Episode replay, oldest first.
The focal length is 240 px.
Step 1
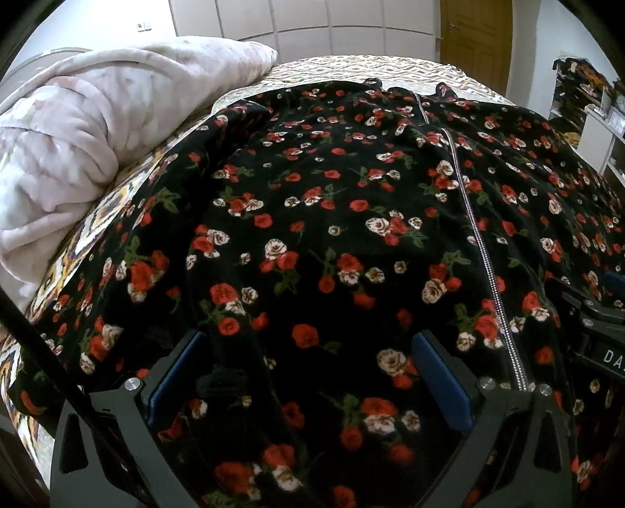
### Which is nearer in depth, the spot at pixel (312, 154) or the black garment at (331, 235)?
black garment at (331, 235)

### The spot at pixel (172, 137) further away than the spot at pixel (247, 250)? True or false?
True.

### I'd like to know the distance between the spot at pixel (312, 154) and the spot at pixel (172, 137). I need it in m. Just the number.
0.350

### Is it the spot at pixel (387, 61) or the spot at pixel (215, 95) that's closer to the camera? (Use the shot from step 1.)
spot at pixel (215, 95)

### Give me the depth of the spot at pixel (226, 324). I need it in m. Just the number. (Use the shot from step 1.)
0.099

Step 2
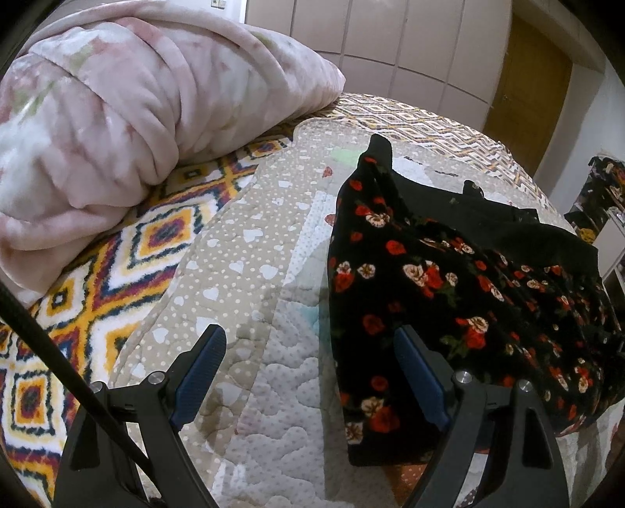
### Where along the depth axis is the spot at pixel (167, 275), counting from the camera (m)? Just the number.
0.179

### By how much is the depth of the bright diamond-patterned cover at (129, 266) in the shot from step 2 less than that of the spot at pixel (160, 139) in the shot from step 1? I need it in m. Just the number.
0.169

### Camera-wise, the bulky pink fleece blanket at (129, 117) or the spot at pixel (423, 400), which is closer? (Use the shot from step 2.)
spot at pixel (423, 400)

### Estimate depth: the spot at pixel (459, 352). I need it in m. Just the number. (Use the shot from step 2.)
0.100

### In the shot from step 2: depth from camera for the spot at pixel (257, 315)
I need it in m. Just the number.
0.162

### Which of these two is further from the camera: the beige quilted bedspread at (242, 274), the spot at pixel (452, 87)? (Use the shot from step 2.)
spot at pixel (452, 87)

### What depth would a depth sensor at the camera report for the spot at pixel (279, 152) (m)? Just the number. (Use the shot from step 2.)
0.346

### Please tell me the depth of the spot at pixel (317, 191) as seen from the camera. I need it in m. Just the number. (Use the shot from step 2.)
0.278

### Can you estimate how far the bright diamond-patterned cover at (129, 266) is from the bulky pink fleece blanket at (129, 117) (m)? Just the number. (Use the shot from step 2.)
0.141

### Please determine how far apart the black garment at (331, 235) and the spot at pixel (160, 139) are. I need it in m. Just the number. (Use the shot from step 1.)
0.422

